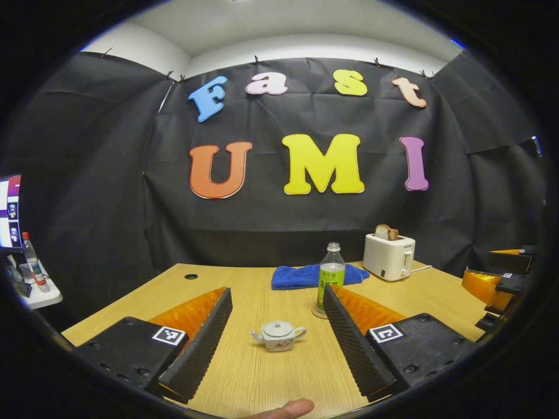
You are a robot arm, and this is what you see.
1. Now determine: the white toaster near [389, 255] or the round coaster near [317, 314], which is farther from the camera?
Probably the white toaster.
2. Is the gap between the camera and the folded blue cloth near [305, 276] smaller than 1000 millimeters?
Yes.
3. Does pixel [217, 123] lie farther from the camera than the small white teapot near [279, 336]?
Yes.
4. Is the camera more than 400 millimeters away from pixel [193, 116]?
Yes.
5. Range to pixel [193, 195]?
773 millimeters or so.
